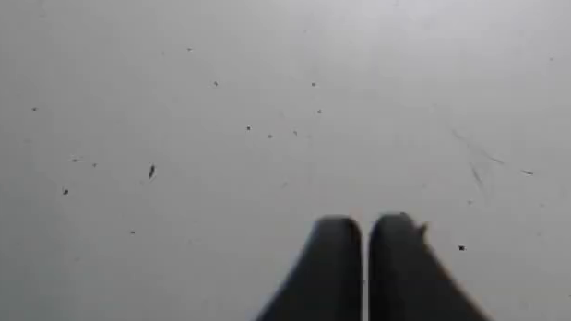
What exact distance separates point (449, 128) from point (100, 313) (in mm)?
135

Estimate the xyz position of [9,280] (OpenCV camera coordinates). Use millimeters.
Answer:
(-91, 39, 291)

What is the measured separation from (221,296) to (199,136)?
0.056 metres

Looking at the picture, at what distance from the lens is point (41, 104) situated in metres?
0.303

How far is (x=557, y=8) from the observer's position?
0.304 metres

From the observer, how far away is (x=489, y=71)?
30.0 centimetres

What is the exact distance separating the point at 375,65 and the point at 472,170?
0.052 m

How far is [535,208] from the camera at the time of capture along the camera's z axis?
0.953ft

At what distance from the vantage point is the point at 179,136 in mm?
299

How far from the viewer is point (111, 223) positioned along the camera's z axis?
0.294m

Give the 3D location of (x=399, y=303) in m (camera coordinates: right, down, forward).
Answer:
(0.012, 0.015, 0.091)

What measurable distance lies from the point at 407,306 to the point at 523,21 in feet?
0.774

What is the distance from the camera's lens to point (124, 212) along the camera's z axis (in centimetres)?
29.4

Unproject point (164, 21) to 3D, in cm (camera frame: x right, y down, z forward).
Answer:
(-4.5, -5.1, 30.8)

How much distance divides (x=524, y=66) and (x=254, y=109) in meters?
0.101

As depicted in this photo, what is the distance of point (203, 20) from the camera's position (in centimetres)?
30.7

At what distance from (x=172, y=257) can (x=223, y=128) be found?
0.155 ft

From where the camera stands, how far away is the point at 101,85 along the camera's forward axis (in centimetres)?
30.4
